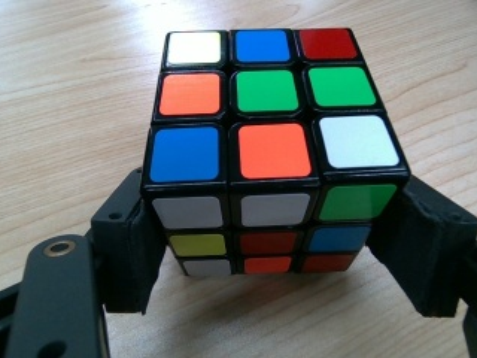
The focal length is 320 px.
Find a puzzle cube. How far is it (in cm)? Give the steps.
Position in the image: (275, 146)
Edges: (145, 154), (400, 147)
Size in the image = √((400 − 145)² + (154 − 147)²) = 255 px
True size ≈ 5.4 cm
Depth = focal length × true size ÷ size in the image = 320 × 5.4 ÷ 255 = 6.8 cm
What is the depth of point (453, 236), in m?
0.063
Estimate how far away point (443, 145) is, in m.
0.141
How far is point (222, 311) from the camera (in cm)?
10.6
